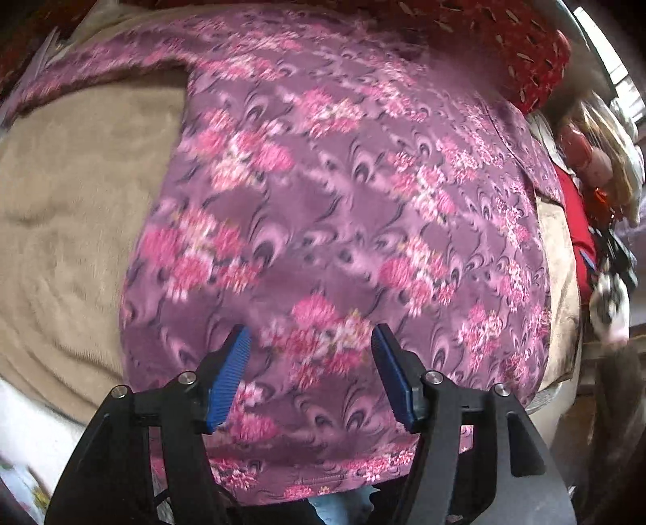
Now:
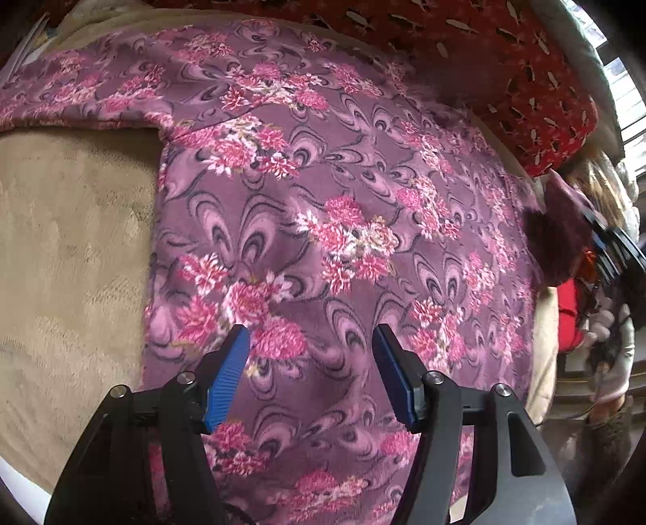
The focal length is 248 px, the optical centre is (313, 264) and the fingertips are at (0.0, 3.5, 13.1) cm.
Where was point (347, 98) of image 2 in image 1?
[319, 43]
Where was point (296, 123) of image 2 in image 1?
[280, 57]
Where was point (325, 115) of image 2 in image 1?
[302, 52]
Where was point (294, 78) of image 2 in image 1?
[277, 35]
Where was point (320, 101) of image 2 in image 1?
[297, 46]
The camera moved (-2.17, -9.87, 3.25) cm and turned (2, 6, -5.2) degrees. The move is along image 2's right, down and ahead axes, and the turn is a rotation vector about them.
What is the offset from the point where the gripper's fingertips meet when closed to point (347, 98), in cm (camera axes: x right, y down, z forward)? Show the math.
In image 1: (319, 43)
Lens distortion: too large to triangulate
Depth by eye ≈ 17.4 cm
Right of the camera ≈ 2.9 cm
Down from the camera ≈ -14.0 cm
Offset = (right, down, depth) - fingertips = (2.9, -14.0, 17.4) - (0.0, 3.5, 13.1) = (2.9, -17.5, 4.3) cm
Between the fingers? no
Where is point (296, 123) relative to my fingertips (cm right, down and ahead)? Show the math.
In image 1: (280, 57)
Lens distortion: too large to triangulate
Depth by eye ≈ 14.8 cm
Right of the camera ≈ -1.1 cm
Down from the camera ≈ -9.5 cm
Offset = (right, down, depth) - fingertips = (-1.1, -9.5, 14.8) - (0.0, 3.5, 13.1) = (-1.1, -13.0, 1.7) cm
Between the fingers? no
